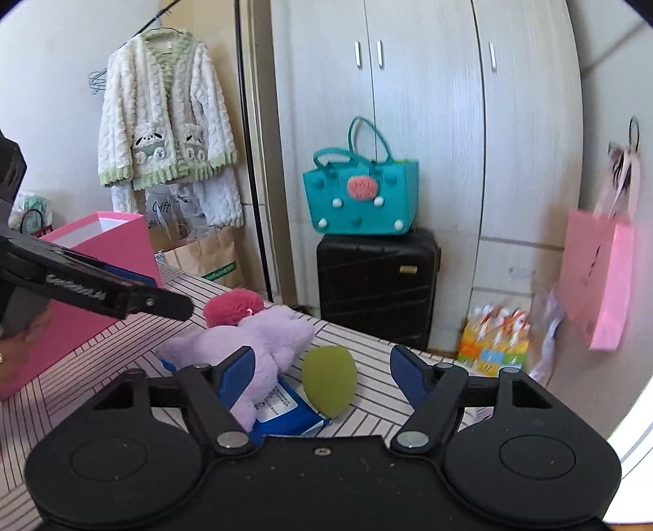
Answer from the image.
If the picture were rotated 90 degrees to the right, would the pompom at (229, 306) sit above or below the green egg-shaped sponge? Above
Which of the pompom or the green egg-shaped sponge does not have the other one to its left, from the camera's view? The pompom
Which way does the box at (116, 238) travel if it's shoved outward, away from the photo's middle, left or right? Left
